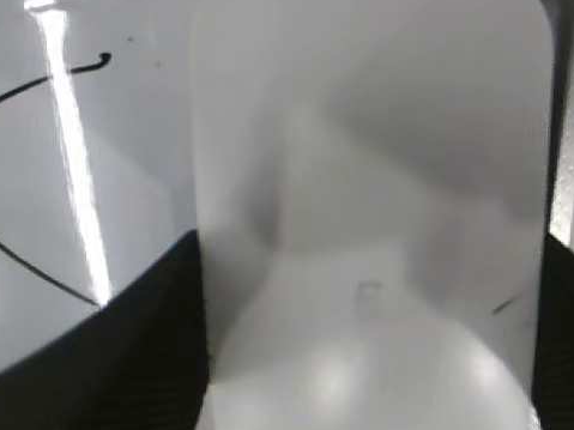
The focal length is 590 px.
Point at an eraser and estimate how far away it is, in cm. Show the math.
Pixel: (369, 201)
Edges: (198, 205), (543, 205)
Apparent size = 543 − 198 = 345 px
Real size ≈ 6.0 cm
Distance = focal length × real size / apparent size = 590 × 6.0 / 345 = 10.3 cm
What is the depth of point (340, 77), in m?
0.098
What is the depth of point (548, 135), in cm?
10.0
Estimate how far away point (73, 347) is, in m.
0.077
